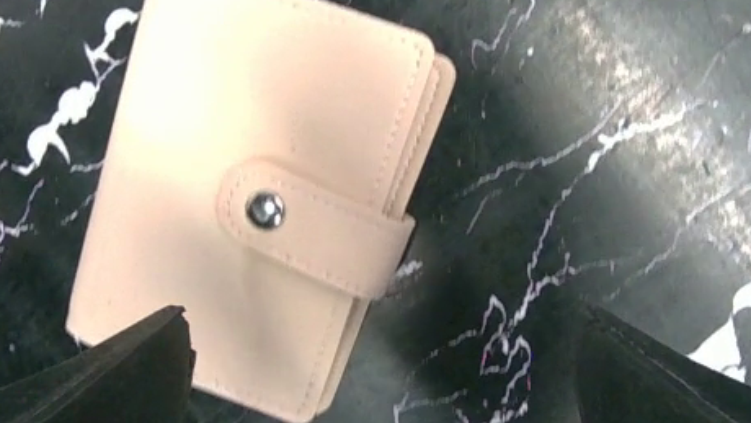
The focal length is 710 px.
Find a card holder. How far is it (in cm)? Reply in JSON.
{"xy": [283, 98], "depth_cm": 17.2}
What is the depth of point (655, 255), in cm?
18.1
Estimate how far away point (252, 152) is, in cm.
17.5
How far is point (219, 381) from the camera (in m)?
0.187
